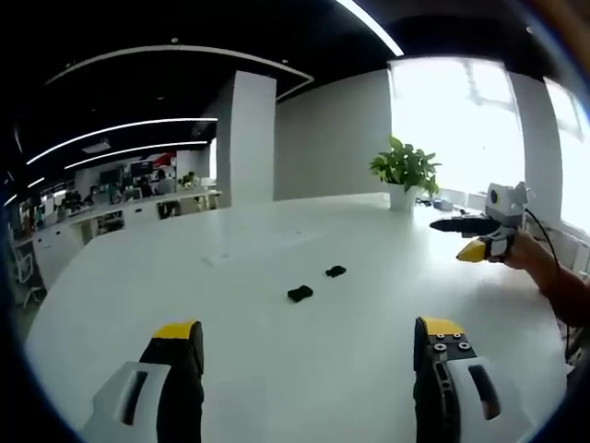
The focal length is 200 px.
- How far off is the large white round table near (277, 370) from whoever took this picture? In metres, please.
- Roughly 0.138 metres from the viewpoint.
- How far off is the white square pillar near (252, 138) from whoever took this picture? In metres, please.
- Roughly 2.374 metres from the viewpoint.
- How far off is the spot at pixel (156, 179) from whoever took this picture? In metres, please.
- Roughly 2.978 metres from the viewpoint.
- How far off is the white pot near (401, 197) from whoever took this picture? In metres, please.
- Roughly 0.849 metres from the viewpoint.
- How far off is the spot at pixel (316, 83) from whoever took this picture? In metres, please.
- Roughly 2.530 metres from the viewpoint.
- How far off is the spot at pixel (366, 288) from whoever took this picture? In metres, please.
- Roughly 0.264 metres from the viewpoint.
